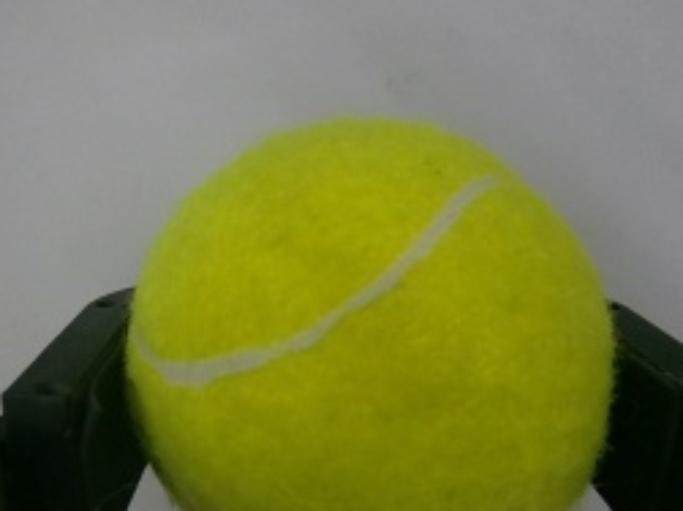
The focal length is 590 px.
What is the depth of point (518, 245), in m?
0.066
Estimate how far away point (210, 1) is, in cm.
15.7
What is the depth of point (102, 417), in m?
0.073
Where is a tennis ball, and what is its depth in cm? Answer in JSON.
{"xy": [371, 341], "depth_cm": 6.1}
